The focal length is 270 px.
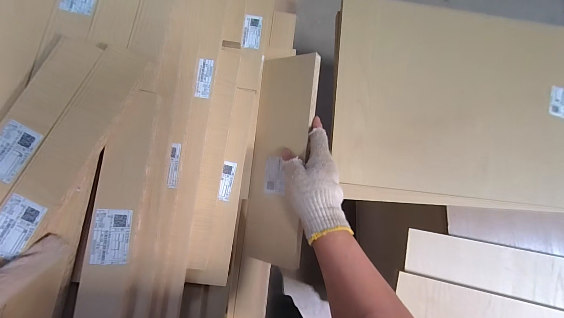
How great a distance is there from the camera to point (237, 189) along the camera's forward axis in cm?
41.5

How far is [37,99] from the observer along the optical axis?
29.5 centimetres

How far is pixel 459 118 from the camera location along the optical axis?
1.612 feet

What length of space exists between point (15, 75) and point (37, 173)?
12.9cm

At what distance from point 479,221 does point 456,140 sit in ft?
0.60

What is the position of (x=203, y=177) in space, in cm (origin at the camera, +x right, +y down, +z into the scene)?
(-11.4, 2.7, 38.6)

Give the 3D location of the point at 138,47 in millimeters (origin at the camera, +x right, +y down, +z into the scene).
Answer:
(-180, -140, 334)

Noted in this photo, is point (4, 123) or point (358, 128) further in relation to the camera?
point (358, 128)

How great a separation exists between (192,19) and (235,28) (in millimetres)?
74

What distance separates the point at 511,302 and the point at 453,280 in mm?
97

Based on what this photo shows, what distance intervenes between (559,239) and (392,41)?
1.681 feet

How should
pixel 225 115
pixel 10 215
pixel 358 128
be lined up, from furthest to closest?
pixel 358 128 → pixel 225 115 → pixel 10 215

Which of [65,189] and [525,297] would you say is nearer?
[65,189]

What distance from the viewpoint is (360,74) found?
0.49 m

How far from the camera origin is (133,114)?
0.32m

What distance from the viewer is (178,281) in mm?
356

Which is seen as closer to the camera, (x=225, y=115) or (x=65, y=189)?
(x=65, y=189)

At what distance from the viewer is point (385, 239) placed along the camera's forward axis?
0.70m

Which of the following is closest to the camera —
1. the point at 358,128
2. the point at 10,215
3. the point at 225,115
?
the point at 10,215

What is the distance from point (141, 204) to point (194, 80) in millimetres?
182

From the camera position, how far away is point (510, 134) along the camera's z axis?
47.9 cm

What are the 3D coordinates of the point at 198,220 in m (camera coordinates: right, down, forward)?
(-0.118, 0.088, 0.380)

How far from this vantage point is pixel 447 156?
0.49 metres
